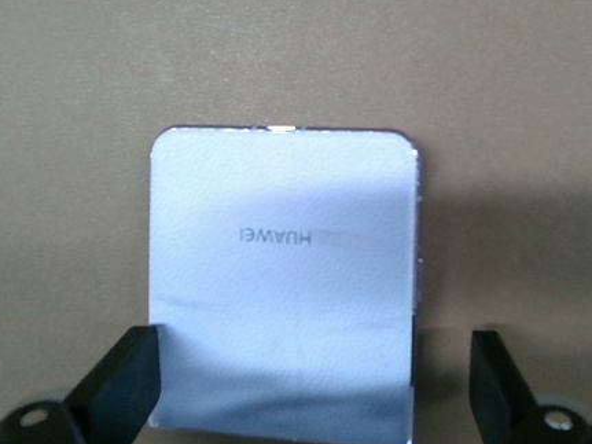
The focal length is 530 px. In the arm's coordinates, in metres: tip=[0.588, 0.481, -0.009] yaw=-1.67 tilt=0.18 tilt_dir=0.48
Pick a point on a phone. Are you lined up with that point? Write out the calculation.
Phone: at (283, 271)
Going straight down, the gripper lands at: (320, 344)
Error right in the picture ≈ -0.006 m
Error up in the picture ≈ 0.027 m
Picture right, in the arm's axes = (cos(yaw), sin(yaw)) = (cos(-1.67), sin(-1.67)) = (-0.099, -0.995)
Picture up, in the arm's axes = (-sin(yaw), cos(yaw)) = (0.995, -0.099)
Move = error right · picture right + error up · picture up = -0.006 · (-0.099, -0.995) + 0.027 · (0.995, -0.099) = (0.027, 0.003) m
Target = tip + move = (0.588, 0.481) + (0.027, 0.003) = (0.615, 0.484) m
Distance to move = √(0.027² + 0.003²) = 0.027 m
Lined up (within 0.02 m)? 0.027 ≥ 0.02, so no
